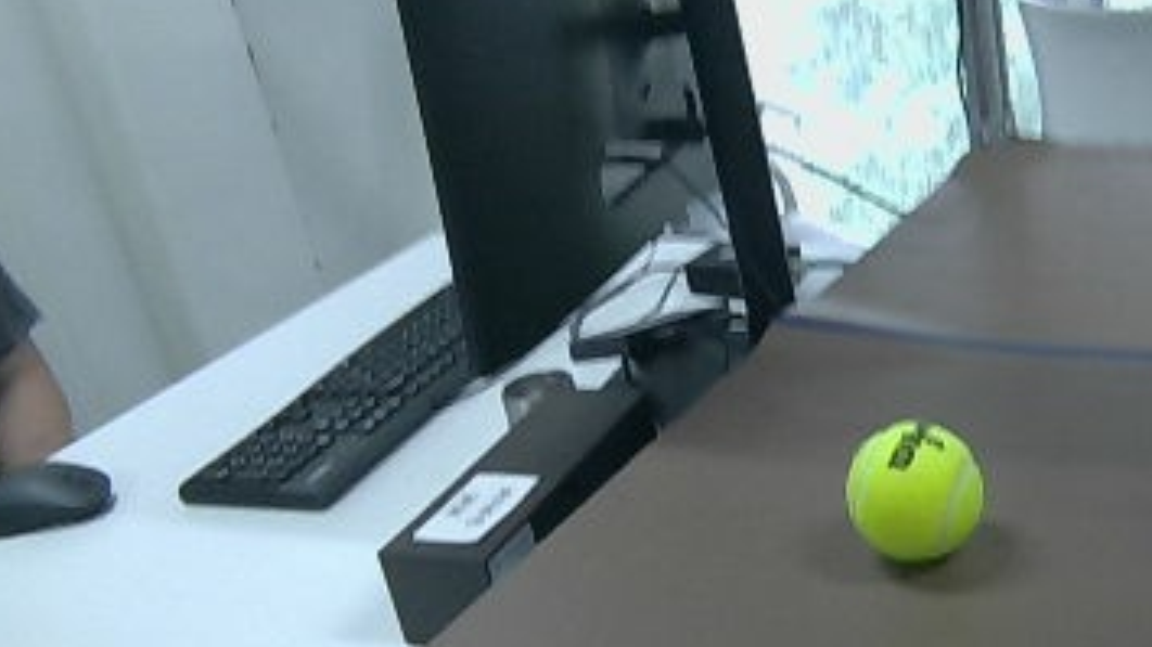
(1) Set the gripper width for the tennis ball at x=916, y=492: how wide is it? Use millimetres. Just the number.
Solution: 65
